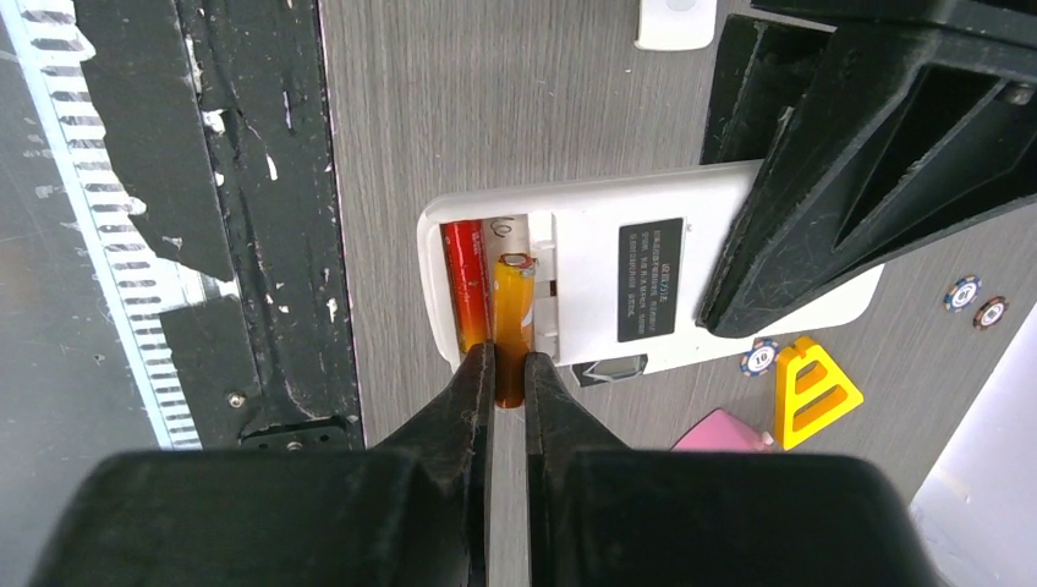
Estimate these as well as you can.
<question>Camera-to-orange battery at (516, 265) range (inches)? Digits only.</question>
<answer>5.1</answer>
<question>Let's figure out how wide the orange battery at (516, 265) is. I need it in inches. Digits only.</question>
<answer>0.4</answer>
